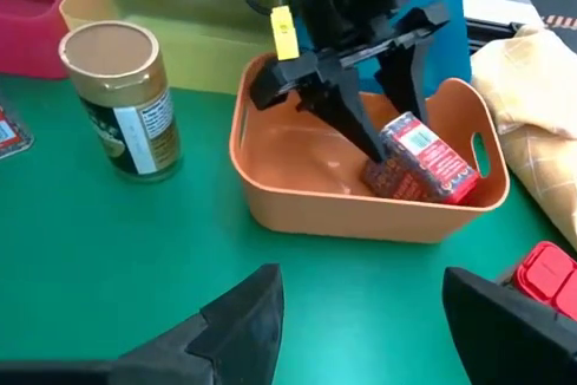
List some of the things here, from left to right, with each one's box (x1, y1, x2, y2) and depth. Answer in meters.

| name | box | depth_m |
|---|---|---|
| yellow plastic bin | [60, 0, 274, 93] | 0.337 |
| yellow plastic bin | [229, 56, 510, 243] | 0.352 |

